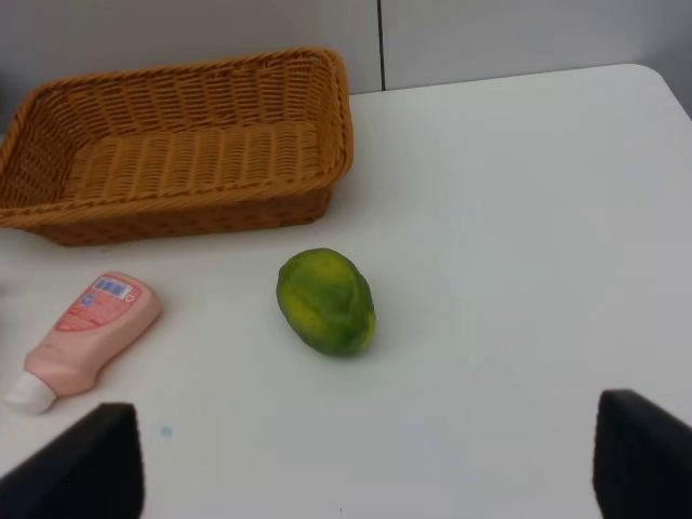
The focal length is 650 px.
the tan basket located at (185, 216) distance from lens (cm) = 52
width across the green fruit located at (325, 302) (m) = 0.08
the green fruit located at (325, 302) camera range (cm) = 42
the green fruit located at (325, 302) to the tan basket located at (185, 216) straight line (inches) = 6
